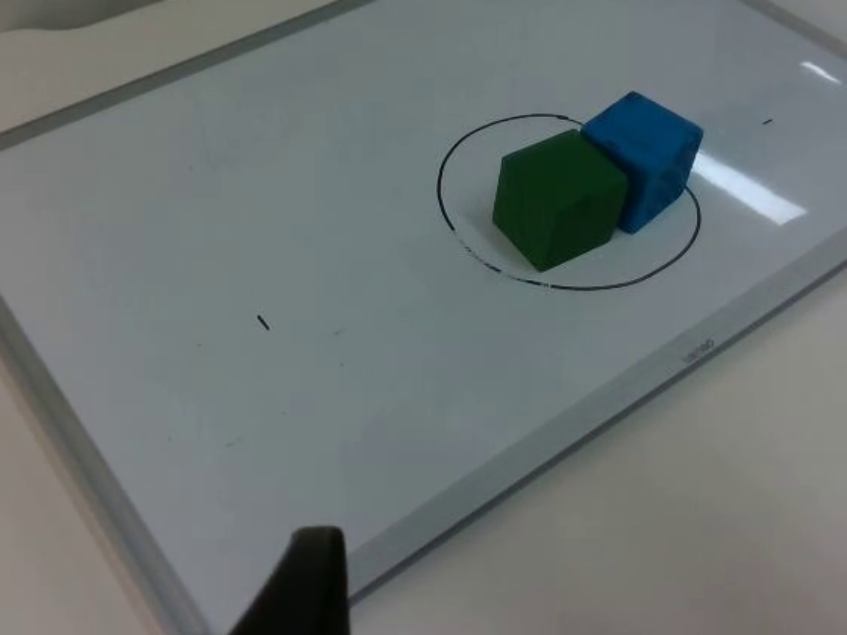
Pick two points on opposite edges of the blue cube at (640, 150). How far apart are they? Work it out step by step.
Physical size ≈ 6.6 cm
Opposite edges: (609, 106), (675, 199)
Size in the image = sqrt((675 - 609)^2 + (199 - 106)^2) = 114 px
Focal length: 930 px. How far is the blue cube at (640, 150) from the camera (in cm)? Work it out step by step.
Depth = focal length * physical size / size in the image = 930 * 6.6 / 114 = 53.8 cm
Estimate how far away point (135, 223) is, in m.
0.551
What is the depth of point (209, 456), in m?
0.446
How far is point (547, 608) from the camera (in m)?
0.397
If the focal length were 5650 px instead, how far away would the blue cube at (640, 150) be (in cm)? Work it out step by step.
Depth = focal length * physical size / size in the image = 5650 * 6.6 / 114 = 327.1 cm
